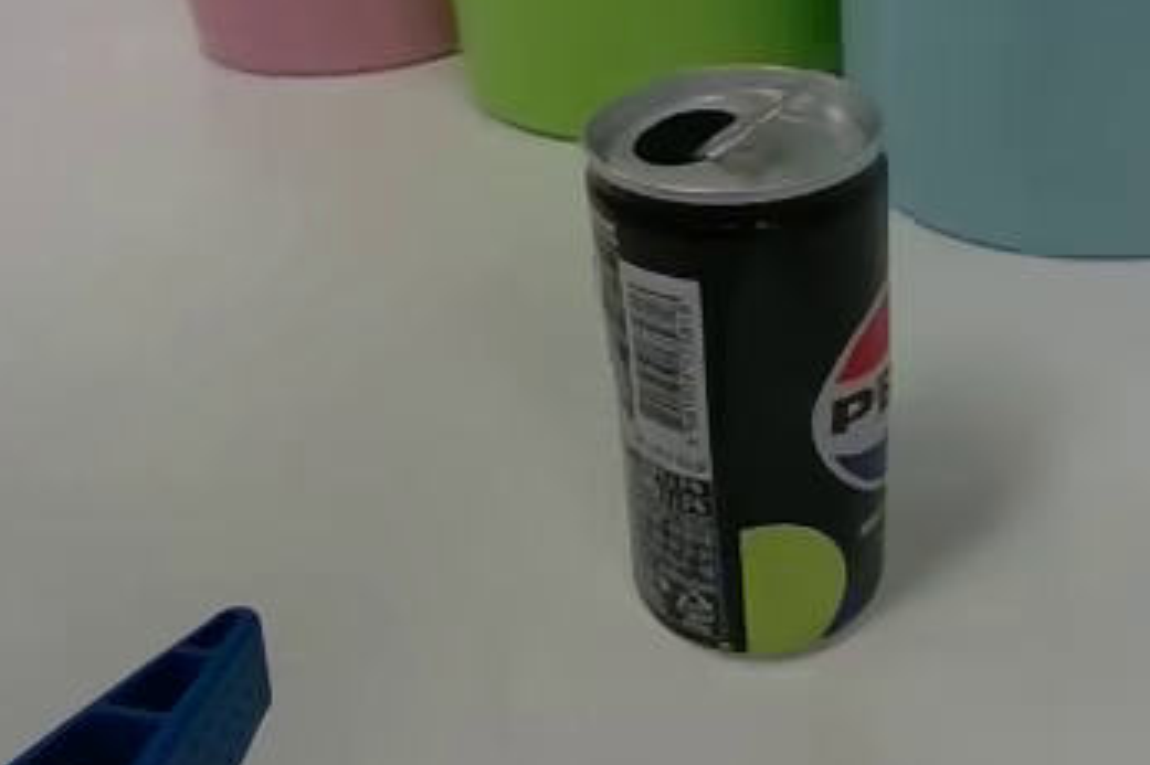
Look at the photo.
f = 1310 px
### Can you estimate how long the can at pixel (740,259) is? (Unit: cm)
11.2 cm

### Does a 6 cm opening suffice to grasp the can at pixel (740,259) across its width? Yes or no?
yes

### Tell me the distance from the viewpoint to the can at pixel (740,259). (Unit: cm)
20.9 cm

